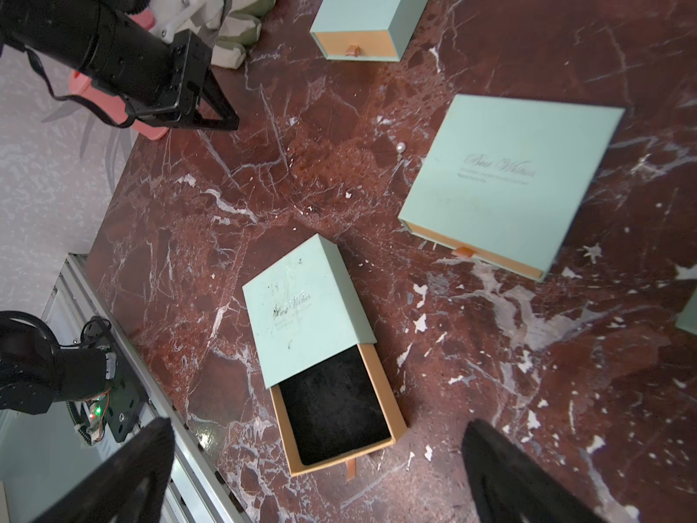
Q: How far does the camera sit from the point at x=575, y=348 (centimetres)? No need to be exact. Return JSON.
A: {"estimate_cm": 19}
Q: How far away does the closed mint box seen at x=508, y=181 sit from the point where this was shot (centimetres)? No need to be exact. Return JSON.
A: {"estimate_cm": 19}
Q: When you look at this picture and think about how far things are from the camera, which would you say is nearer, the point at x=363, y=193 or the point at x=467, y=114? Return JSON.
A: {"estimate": "point at x=467, y=114"}
